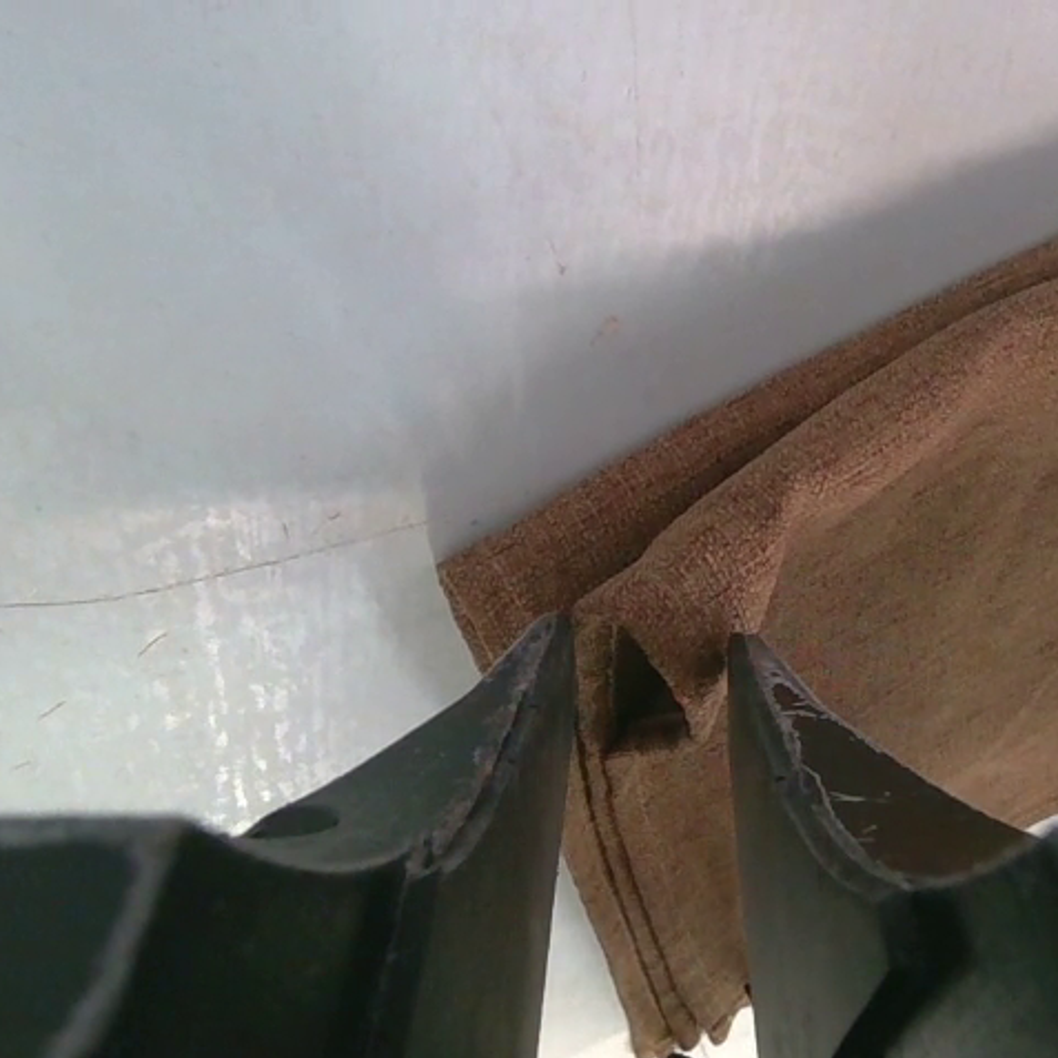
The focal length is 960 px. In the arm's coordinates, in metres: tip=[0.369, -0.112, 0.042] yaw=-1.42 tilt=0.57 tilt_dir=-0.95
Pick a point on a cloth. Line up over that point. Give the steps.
Cloth: at (970, 504)
Where the gripper would land: (608, 601)
Gap right in the image: about 0.101 m
Gap up in the image: about -0.023 m (measured parallel to the ground, though from here the point appears above the landing spot)
Image right, in the arm's axes = (cos(yaw), sin(yaw)) = (cos(-1.42), sin(-1.42)) = (0.150, -0.989)
Image up, in the arm's axes = (-sin(yaw), cos(yaw)) = (0.989, 0.150)
Move = gap right * image right + gap up * image up = 0.101 * (0.150, -0.989) + (-0.023) * (0.989, 0.150) = (-0.008, -0.103) m
Target = tip + move = (0.369, -0.112) + (-0.008, -0.103) = (0.361, -0.215) m
Distance to move = sqrt((-0.008)^2 + (-0.103)^2) = 0.103 m
Lined up to begin with (within 0.02 m)? 0.103 >= 0.02, so no
